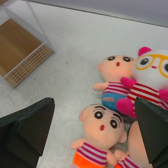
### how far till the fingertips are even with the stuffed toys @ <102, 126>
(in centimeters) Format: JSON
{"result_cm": 5.2}

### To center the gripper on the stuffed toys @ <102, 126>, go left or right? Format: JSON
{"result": "right"}

